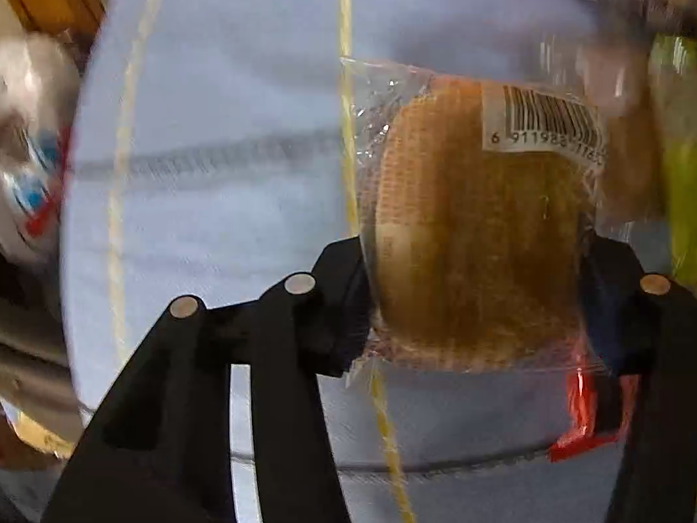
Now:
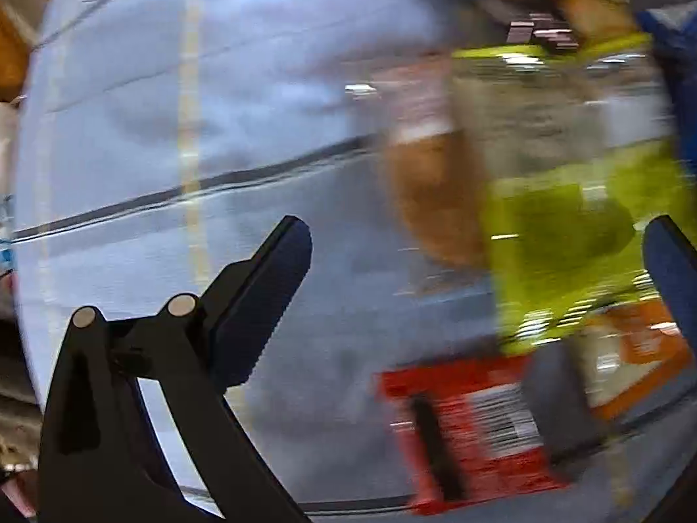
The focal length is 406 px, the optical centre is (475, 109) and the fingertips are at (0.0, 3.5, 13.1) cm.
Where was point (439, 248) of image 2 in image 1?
[620, 195]
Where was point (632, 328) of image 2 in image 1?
out of view
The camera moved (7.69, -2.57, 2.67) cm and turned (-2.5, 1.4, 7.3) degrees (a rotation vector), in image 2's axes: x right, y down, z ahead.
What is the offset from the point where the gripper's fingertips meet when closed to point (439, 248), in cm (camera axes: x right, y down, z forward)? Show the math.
In image 1: (620, 195)
Lens distortion: small
Without the rotation = (620, 195) rotated by (2.5, -1.4, -7.3) degrees = (616, 158)
Parallax in x = 616 - 439 = 177 px
Pixels from centre = 616 - 475 = 141 px
Depth = (focal length * move right - pixels from centre * move ahead) / parallax = (406 * 7.69 - 141 * 2.67) / 177 = (3122.14 - 376.47) / 177 = 2745.67 / 177 = 15.5 cm
Right of the camera: about -1.4 cm
Down from the camera: about 5.5 cm
From the fingertips = (right, down, depth) - fingertips = (-1.4, 5.5, 15.5) - (0.0, 3.5, 13.1) = (-1.4, 2.0, 2.4) cm
If I closed now, would that point be between the fingertips? no
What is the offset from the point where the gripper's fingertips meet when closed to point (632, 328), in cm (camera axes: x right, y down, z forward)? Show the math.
In image 1: out of view, so can't triangulate
Depth by eye: about 14.0 cm
Right of the camera: about 6.4 cm
Down from the camera: about 9.0 cm
From the fingertips = (right, down, depth) - fingertips = (6.4, 9.0, 14.0) - (0.0, 3.5, 13.1) = (6.4, 5.5, 0.9) cm
If I closed now, would that point be between the fingertips? no
